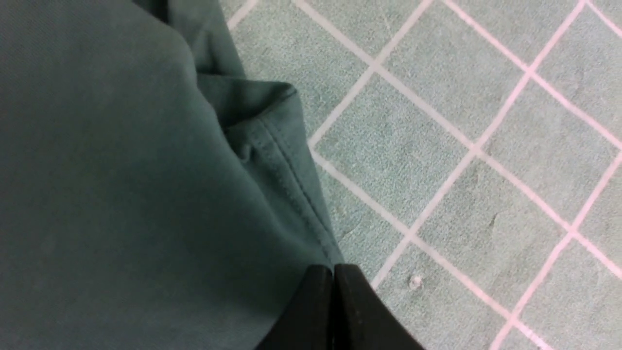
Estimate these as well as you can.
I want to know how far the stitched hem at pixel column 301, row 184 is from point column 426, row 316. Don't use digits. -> sixty-three millimetres
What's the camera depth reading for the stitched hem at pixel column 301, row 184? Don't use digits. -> one hundred forty-six millimetres
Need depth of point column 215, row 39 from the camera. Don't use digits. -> one hundred forty-seven millimetres
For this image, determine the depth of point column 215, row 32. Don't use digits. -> one hundred forty-seven millimetres
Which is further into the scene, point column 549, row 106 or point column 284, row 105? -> point column 549, row 106
